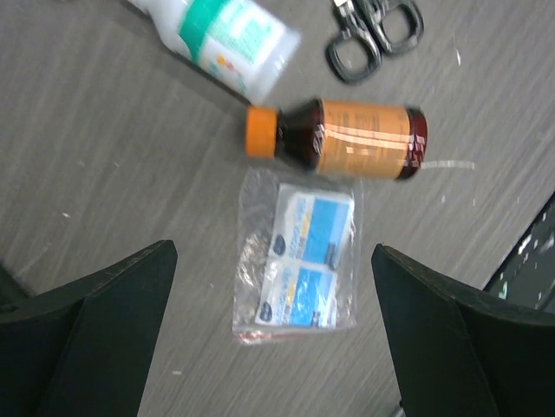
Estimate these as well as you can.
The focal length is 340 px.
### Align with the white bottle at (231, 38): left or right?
left

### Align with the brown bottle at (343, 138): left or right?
right

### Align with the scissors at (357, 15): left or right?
right

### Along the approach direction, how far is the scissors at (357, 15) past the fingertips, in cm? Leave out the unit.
14.1

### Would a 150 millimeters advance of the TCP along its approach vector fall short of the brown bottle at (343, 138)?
No

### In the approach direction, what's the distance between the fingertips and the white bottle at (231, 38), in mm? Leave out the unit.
89

